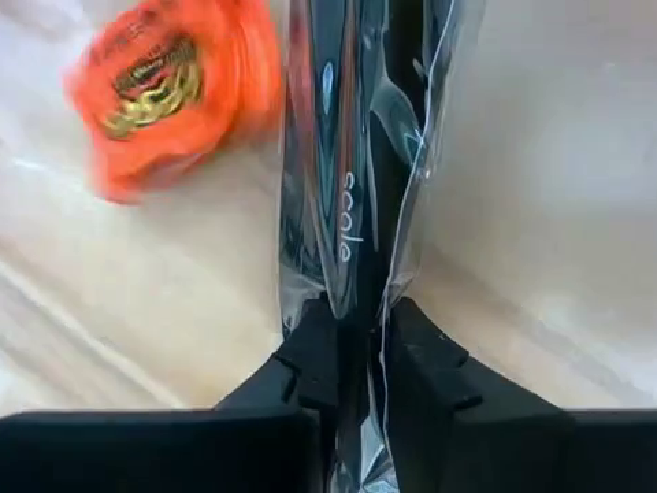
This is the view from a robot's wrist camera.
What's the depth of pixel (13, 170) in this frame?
Approx. 0.167 metres.
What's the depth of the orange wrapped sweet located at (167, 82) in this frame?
Approx. 0.125 metres.
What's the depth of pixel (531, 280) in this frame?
Approx. 0.124 metres.
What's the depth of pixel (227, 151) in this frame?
Approx. 0.141 metres.
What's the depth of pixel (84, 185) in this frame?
Approx. 0.159 metres.
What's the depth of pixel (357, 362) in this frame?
Approx. 0.094 metres.
